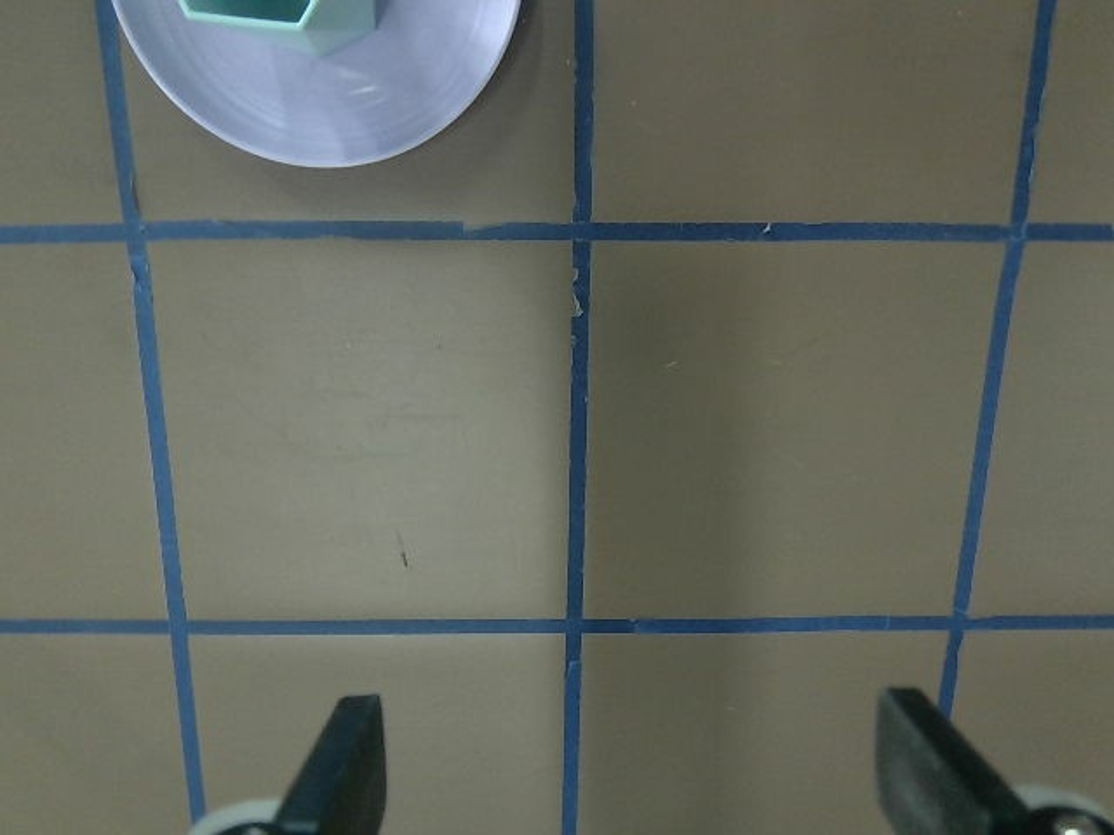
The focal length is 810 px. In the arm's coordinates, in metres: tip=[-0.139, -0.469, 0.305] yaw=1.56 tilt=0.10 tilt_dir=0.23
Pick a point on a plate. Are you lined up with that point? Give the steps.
Plate: pixel (329, 106)
Where the gripper would land: (573, 407)
Gap right in the picture ≈ -0.123 m
Gap up in the picture ≈ 0.165 m
Picture right, in the arm's axes = (cos(yaw), sin(yaw)) = (cos(1.56), sin(1.56)) = (0.011, 1.000)
Picture up, in the arm's axes = (-sin(yaw), cos(yaw)) = (-1.000, 0.011)
Move = gap right · picture right + gap up · picture up = -0.123 · (0.011, 1.000) + 0.165 · (-1.000, 0.011) = (-0.166, -0.121) m
Target = tip + move = (-0.139, -0.469) + (-0.166, -0.121) = (-0.305, -0.590) m
Distance to move = √((-0.166)² + (-0.121)²) = 0.205 m
Lined up (within 0.02 m)? 0.205 ≥ 0.02, so no
